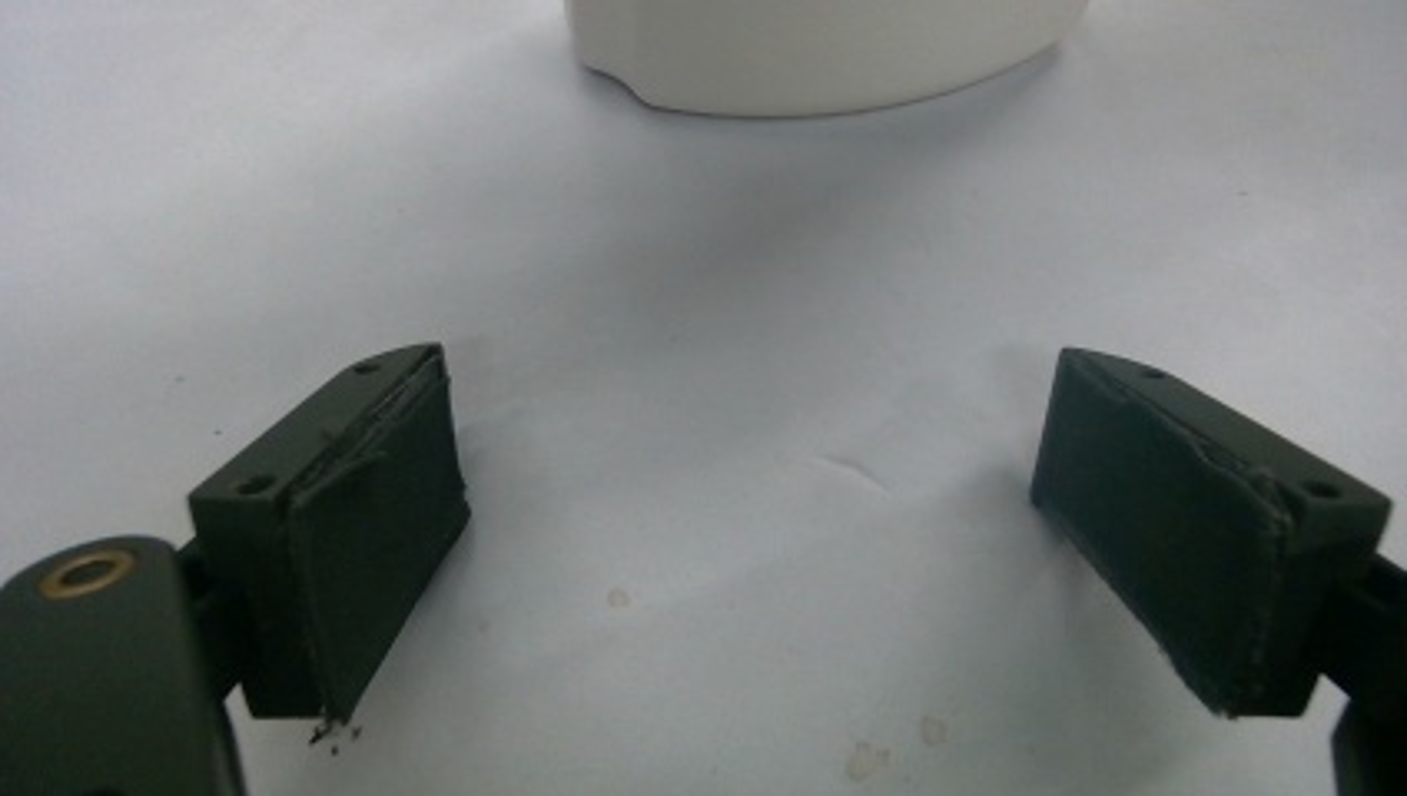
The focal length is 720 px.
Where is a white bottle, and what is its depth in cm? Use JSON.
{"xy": [711, 58], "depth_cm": 12.6}
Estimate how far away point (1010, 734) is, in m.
0.091
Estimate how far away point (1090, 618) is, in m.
0.097
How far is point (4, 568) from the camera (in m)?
0.097
